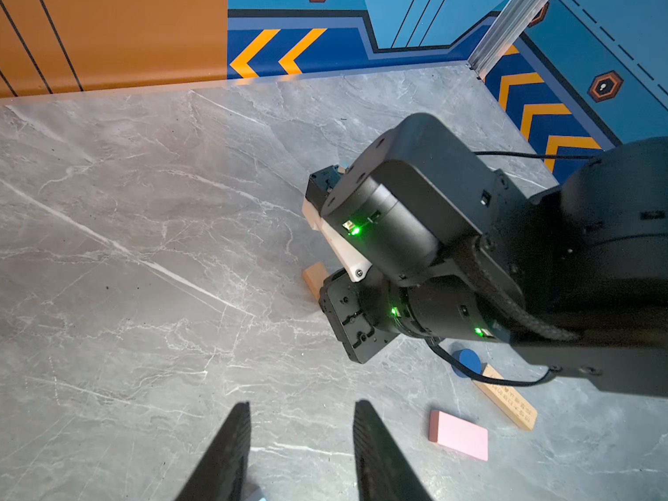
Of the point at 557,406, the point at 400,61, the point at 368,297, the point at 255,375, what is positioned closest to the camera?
the point at 368,297

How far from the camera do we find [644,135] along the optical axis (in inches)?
22.12

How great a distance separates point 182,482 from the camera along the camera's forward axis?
24.2cm

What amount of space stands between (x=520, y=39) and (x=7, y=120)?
0.889 m

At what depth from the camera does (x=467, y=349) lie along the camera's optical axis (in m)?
0.396

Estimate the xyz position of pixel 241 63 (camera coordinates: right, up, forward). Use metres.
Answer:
(-0.148, 0.278, 0.456)

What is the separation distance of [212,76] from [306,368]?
1.415 ft

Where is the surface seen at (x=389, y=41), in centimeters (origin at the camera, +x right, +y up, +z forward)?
(10.0, 36.7, 57.0)

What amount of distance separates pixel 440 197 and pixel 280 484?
278 mm

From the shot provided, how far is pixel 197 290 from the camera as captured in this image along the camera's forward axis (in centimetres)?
30.5

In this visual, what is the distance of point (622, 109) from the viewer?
574 millimetres

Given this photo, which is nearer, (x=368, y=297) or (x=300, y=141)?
(x=368, y=297)

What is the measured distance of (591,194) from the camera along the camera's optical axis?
0.142m

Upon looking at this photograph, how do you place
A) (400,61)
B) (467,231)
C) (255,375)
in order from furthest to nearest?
(400,61) → (255,375) → (467,231)

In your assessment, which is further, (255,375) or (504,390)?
(504,390)

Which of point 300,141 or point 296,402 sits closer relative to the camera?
point 296,402

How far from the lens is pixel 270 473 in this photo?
0.878ft

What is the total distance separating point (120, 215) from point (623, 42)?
814 mm

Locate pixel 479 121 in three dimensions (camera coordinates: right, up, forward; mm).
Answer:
(277, 235, 607)

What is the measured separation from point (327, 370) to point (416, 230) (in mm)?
225

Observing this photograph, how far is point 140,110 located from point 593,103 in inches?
30.44

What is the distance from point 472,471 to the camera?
338 millimetres

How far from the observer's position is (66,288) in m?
0.263
